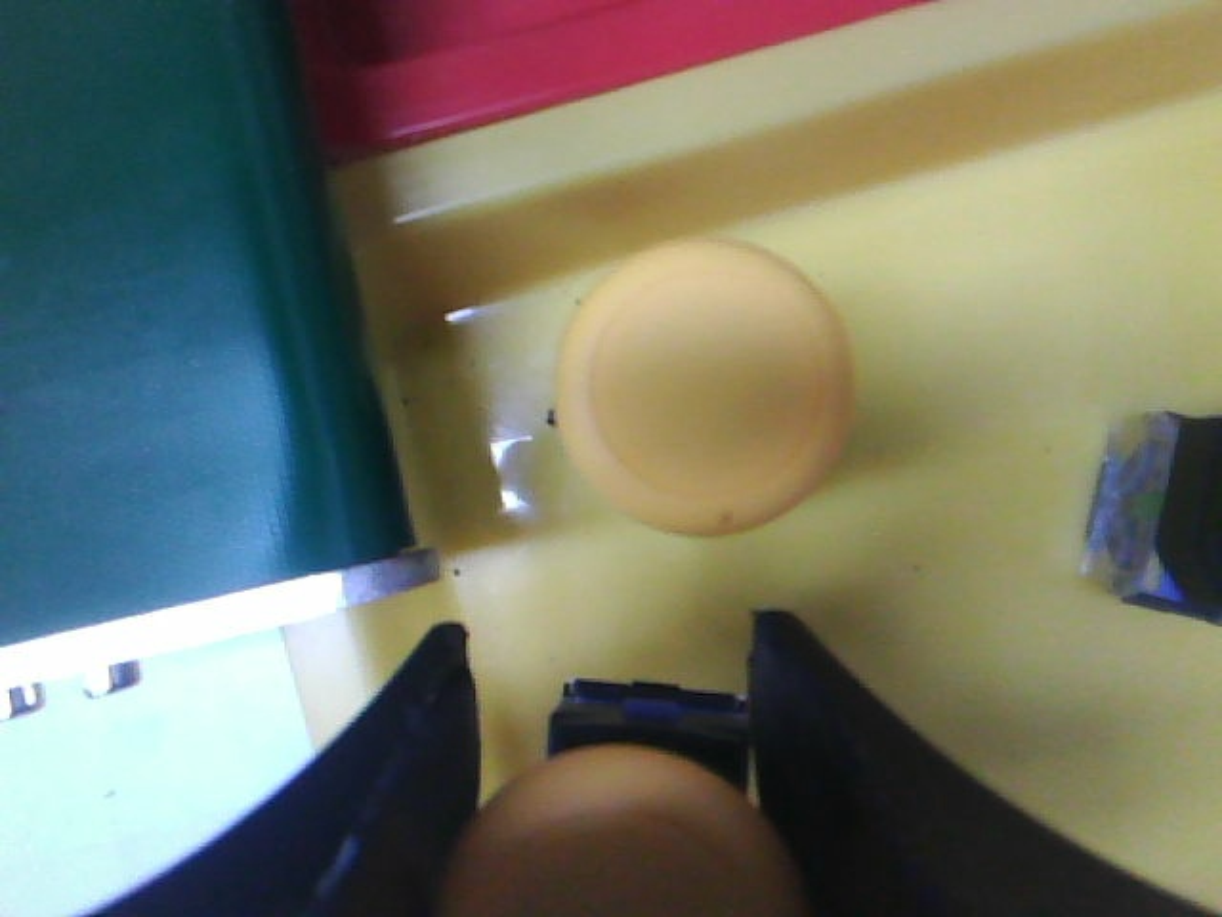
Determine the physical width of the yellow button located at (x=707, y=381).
37 millimeters

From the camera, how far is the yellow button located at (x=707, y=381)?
117 millimeters

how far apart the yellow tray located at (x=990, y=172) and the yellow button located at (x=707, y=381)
117 millimeters

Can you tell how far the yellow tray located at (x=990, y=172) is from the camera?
199 millimeters

